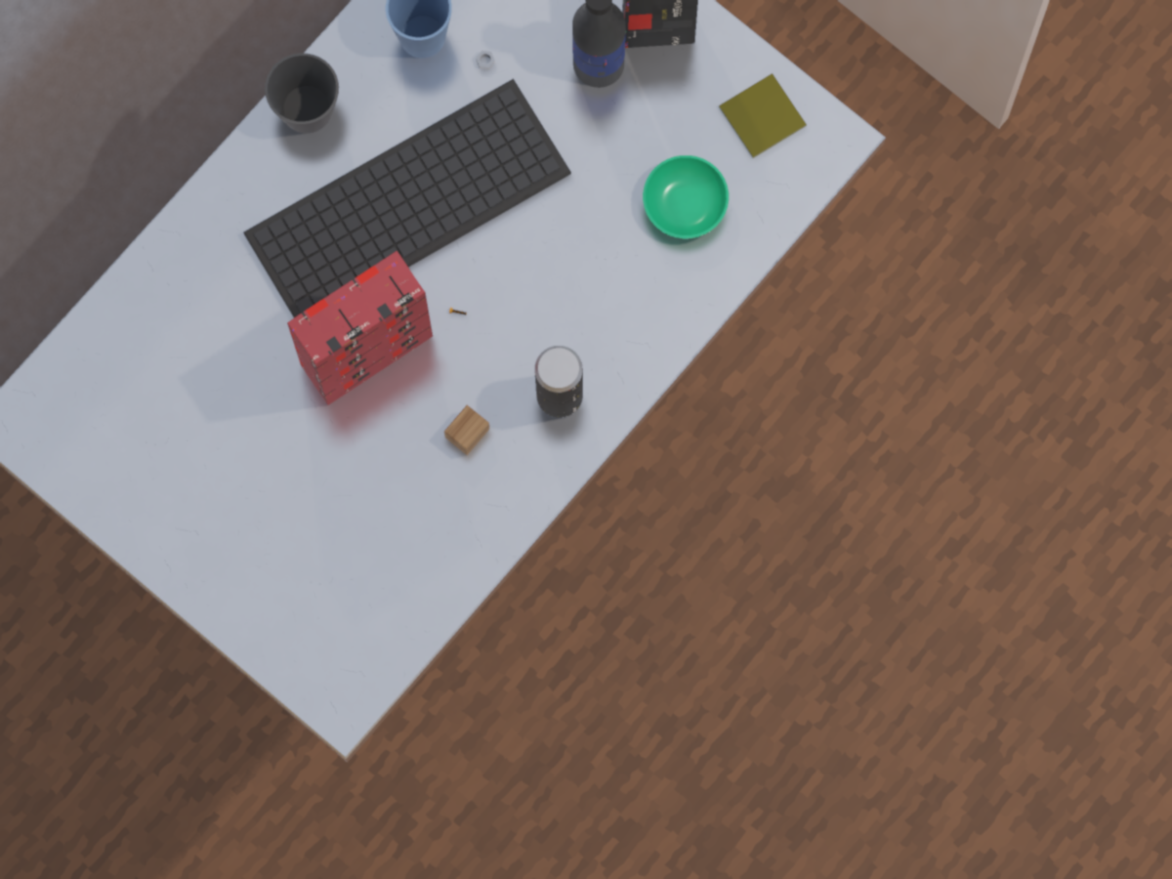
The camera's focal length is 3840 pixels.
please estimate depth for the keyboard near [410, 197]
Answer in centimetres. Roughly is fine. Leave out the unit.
438

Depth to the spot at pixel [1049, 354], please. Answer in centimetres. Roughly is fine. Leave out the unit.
509

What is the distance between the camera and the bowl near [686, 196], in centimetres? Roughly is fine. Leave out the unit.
439

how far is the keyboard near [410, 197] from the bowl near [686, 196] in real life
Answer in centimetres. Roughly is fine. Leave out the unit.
31

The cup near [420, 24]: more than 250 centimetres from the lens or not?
yes

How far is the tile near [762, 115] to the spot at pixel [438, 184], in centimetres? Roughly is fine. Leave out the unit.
38

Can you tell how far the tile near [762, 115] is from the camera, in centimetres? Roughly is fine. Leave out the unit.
441

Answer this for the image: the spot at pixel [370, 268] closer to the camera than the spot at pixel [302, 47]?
yes

